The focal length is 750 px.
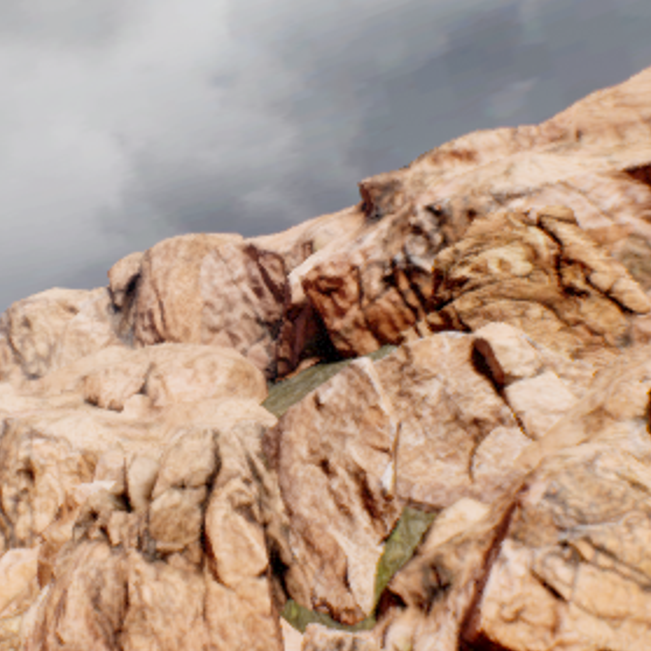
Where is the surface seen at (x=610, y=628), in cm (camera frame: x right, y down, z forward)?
(644, 712, 1976)

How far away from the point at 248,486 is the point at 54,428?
4996 centimetres

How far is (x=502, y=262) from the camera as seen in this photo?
104ft

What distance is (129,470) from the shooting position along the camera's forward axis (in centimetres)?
3078

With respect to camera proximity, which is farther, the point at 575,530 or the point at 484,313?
the point at 484,313

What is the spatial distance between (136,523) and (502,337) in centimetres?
1540

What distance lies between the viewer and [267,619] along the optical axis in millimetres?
24912

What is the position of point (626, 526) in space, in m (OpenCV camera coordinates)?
(7.24, 4.97, 20.86)

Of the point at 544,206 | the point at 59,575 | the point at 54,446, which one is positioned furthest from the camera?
the point at 54,446

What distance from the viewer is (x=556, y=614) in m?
20.0

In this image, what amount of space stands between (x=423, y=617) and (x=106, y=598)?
11469 mm

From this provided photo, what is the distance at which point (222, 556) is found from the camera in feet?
85.7

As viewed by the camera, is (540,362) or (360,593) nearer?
(360,593)

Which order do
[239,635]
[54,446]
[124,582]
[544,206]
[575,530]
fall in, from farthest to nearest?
[54,446]
[544,206]
[124,582]
[239,635]
[575,530]

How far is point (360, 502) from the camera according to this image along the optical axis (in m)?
27.3

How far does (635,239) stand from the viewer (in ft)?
104

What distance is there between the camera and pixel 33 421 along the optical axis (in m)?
72.1

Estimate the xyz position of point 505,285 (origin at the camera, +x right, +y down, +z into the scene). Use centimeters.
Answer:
(682, -165, 3163)

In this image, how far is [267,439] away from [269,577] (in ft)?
19.5

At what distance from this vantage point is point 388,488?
87.0 ft

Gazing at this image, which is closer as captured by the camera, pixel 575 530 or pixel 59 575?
pixel 575 530

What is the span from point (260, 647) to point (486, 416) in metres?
11.0

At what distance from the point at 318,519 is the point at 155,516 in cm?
604
